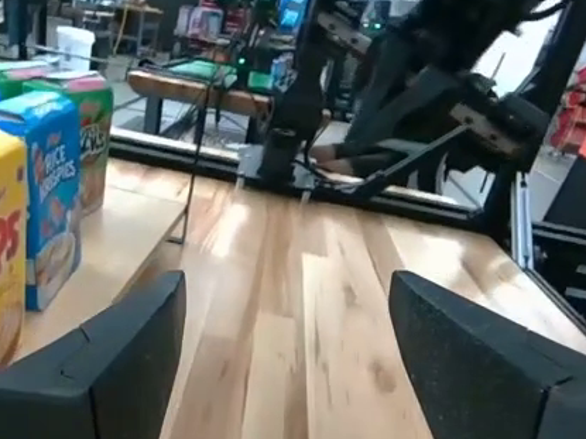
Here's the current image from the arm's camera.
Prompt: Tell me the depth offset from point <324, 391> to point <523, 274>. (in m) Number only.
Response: 0.300

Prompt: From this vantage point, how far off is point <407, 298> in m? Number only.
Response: 0.100

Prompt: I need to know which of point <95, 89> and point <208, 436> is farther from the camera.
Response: point <95, 89>

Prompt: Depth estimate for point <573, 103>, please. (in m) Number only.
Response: 4.723

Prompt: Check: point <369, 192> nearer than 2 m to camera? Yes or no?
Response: yes

